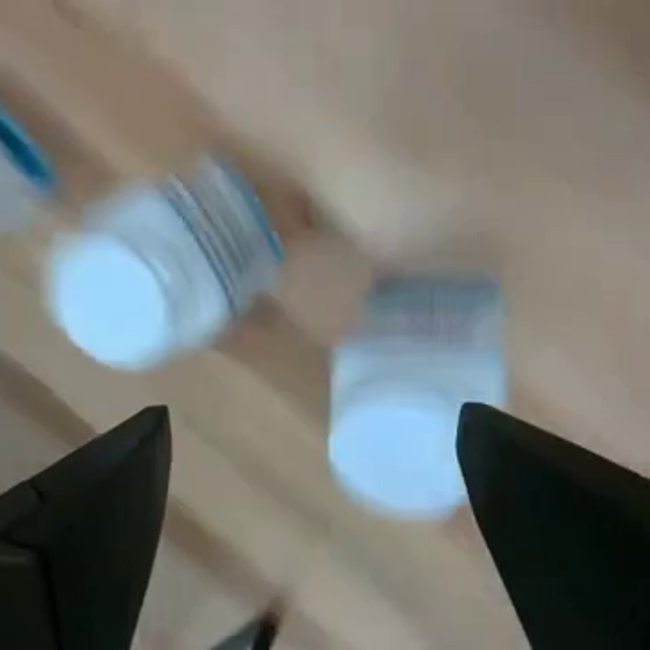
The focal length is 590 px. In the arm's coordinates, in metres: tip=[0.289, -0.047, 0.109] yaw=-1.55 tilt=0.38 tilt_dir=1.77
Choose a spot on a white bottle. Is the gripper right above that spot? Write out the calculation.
White bottle: pixel (421, 358)
Going straight down, the gripper lands at: (411, 258)
Gap right in the picture: about 0.013 m
Gap up in the picture: about -0.008 m
Picture right, in the arm's axes = (cos(yaw), sin(yaw)) = (cos(-1.55), sin(-1.55)) = (0.021, -1.000)
Picture up, in the arm's axes = (-sin(yaw), cos(yaw)) = (1.000, 0.021)
Move = gap right * picture right + gap up * picture up = 0.013 * (0.021, -1.000) + (-0.008) * (1.000, 0.021) = (-0.008, -0.013) m
Goal = tip + move = (0.289, -0.047) + (-0.008, -0.013) = (0.281, -0.060) m
Length of the move = sqrt((-0.008)^2 + (-0.013)^2) = 0.015 m
Lined up (within 0.02 m)? 0.015 < 0.02, so yes
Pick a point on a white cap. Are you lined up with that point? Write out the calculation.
White cap: pixel (392, 430)
Going straight down, the gripper lands at: (411, 258)
Gap right in the picture: about 0.009 m (measured in the arm's xy plane; from this camera angle, the point appears left of the landing spot)
Gap up in the picture: about -0.022 m
Picture right, in the arm's axes = (cos(yaw), sin(yaw)) = (cos(-1.55), sin(-1.55)) = (0.021, -1.000)
Picture up, in the arm's axes = (-sin(yaw), cos(yaw)) = (1.000, 0.021)
Move = gap right * picture right + gap up * picture up = 0.009 * (0.021, -1.000) + (-0.022) * (1.000, 0.021) = (-0.022, -0.009) m
Goal = tip + move = (0.289, -0.047) + (-0.022, -0.009) = (0.267, -0.056) m
Length of the move = sqrt((-0.022)^2 + (-0.009)^2) = 0.024 m
Lined up (within 0.02 m)? 0.024 >= 0.02, so no
